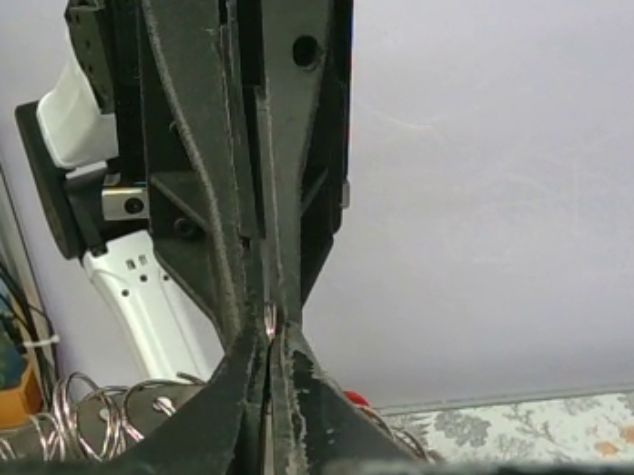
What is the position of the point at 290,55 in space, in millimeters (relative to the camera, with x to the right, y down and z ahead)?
(-7, -46, 182)

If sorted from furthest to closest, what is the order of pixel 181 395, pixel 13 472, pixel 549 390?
1. pixel 549 390
2. pixel 181 395
3. pixel 13 472

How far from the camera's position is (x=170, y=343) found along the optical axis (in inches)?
21.01

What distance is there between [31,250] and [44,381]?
0.558 feet

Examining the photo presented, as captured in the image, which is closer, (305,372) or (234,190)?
(305,372)

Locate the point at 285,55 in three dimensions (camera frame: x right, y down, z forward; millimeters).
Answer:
(-8, -46, 181)

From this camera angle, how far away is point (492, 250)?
816 mm

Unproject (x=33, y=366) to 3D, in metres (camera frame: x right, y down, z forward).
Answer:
(-0.344, 0.157, 0.843)

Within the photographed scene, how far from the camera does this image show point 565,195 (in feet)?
2.607

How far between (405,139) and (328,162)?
55.8cm

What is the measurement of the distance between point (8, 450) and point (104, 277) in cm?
41.2

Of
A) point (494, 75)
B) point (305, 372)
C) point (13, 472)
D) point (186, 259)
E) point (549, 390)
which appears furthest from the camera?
point (549, 390)

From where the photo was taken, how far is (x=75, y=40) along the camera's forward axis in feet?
1.117

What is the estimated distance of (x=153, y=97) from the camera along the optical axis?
0.201 meters

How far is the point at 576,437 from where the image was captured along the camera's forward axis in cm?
74.9

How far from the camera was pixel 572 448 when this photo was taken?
0.734 metres

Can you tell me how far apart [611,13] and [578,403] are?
412 millimetres

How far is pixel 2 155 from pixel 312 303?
15.05 inches

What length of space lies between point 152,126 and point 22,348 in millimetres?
805

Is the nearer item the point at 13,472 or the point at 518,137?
the point at 13,472

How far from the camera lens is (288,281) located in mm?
161

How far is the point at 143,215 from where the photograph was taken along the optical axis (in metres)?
0.226

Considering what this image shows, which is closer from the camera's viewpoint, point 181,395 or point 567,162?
point 181,395
